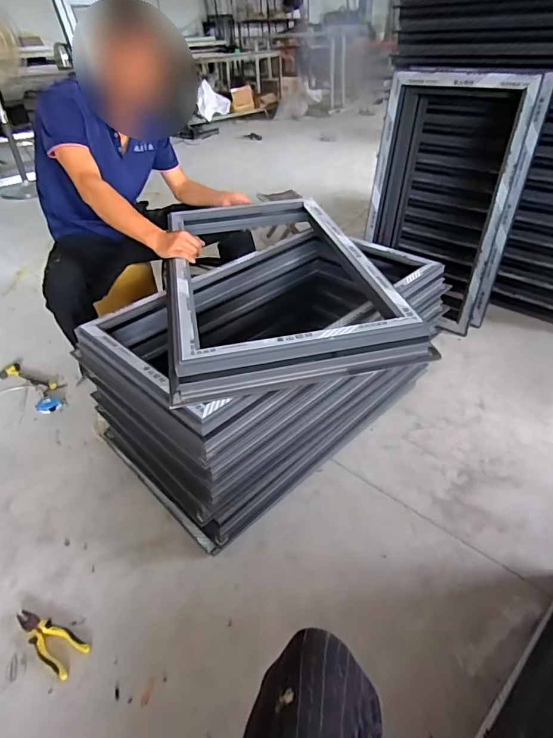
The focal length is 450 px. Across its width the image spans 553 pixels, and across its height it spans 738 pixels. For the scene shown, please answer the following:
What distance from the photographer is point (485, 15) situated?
5.124ft

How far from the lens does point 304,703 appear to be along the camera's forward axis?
0.44 meters

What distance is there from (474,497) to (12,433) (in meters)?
1.44

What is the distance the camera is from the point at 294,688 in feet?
1.49

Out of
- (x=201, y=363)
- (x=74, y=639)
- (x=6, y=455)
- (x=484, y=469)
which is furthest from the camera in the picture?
(x=6, y=455)

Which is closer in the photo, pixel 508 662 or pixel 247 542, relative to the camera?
pixel 508 662

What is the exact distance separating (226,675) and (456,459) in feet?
2.69

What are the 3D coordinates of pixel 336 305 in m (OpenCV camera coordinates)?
(0.223, -0.236, 1.667)

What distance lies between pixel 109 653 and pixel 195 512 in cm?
32.1

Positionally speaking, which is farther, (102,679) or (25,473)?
(25,473)

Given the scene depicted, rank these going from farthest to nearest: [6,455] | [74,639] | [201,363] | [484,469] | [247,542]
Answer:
[6,455], [484,469], [247,542], [74,639], [201,363]

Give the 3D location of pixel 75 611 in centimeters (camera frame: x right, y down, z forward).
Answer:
(-45.0, 54.2, 104.7)

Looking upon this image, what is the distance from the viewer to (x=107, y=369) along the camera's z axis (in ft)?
3.49

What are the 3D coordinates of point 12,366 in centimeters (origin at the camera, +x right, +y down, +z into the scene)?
(-102.0, -1.0, 178.8)

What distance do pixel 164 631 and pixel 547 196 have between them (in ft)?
6.10

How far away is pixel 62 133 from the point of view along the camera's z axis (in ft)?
4.34

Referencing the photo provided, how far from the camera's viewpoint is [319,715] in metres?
0.43

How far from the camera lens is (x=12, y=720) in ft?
2.89

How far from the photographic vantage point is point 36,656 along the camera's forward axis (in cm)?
97.4

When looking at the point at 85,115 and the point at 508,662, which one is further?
the point at 85,115

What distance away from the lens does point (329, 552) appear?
109.8cm

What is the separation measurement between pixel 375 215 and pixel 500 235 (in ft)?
1.68

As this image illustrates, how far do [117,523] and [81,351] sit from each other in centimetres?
46.5
